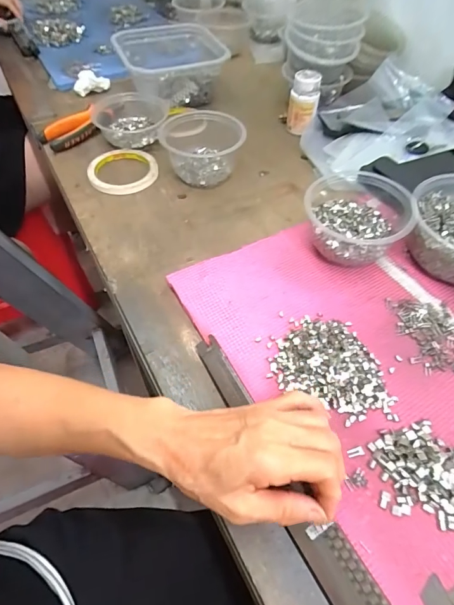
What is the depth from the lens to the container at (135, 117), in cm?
60.3
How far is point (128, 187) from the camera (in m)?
0.549
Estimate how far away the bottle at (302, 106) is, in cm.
59.9
